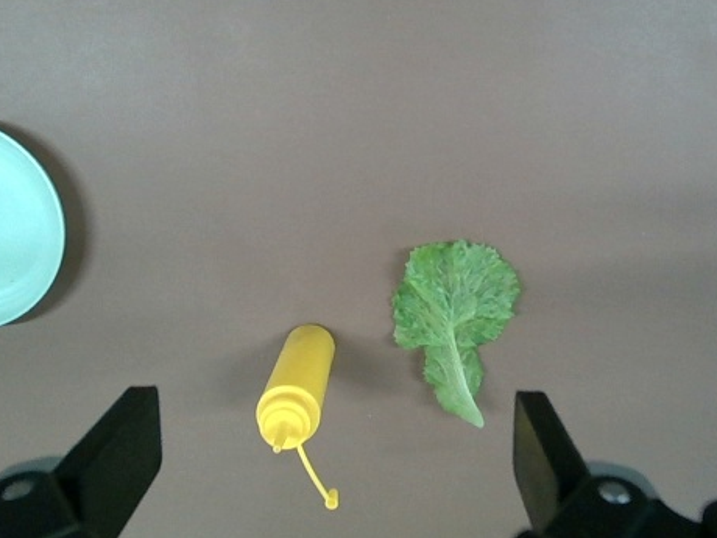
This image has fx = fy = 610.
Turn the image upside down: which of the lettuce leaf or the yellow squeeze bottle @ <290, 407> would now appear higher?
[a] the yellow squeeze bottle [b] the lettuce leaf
a
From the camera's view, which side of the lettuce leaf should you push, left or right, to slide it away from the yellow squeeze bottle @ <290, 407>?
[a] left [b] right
a
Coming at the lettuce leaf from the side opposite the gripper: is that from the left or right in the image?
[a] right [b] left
a
